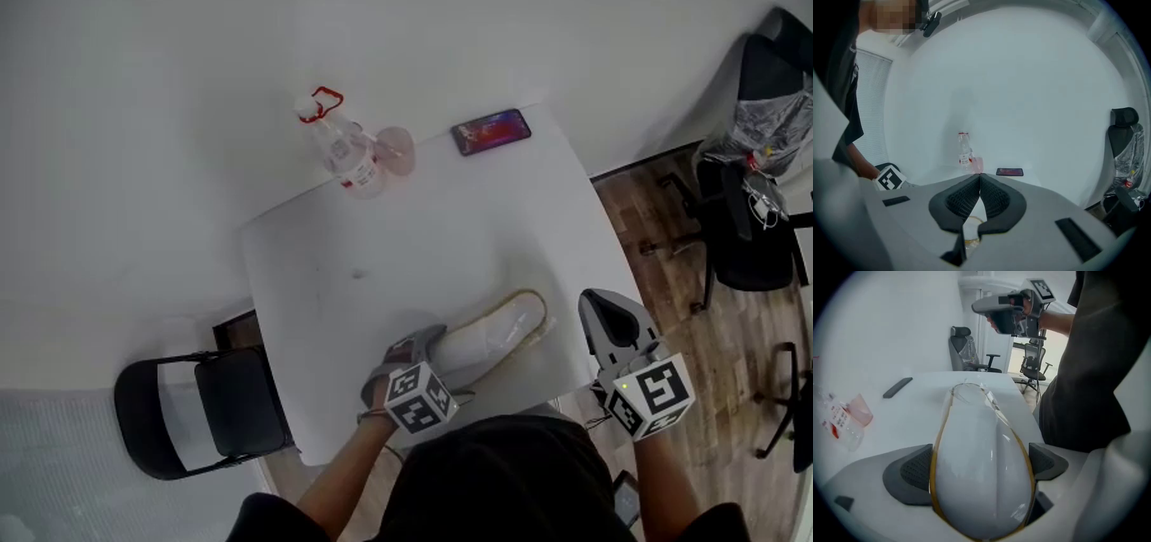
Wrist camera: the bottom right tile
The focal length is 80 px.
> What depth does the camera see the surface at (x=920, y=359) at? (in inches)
about 17.7 inches
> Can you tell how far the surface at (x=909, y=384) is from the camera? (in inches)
about 11.9 inches
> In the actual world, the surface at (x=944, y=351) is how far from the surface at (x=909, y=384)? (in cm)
about 74.8 centimetres
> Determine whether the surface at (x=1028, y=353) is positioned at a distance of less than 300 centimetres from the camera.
yes
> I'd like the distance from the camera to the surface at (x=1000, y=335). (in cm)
about 137.9 centimetres
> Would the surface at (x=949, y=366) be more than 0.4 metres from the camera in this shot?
yes
